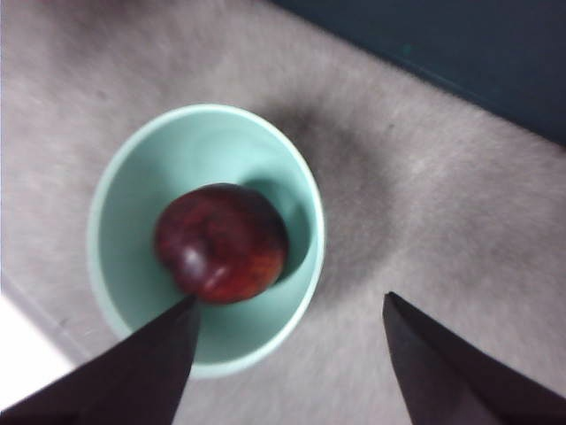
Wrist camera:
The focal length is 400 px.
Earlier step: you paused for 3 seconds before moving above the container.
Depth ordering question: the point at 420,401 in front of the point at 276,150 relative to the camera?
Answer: Yep.
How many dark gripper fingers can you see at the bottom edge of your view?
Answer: Two.
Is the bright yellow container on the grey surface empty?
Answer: No, and it's pale green, not yellow.
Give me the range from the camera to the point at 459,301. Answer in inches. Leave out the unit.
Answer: 7.7
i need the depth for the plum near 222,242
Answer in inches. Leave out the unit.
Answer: 7.0
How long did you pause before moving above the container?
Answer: 3 seconds.
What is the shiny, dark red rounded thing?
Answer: It looks like a piece of fruit, probably a plum.
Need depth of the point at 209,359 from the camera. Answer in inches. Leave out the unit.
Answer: 7.1
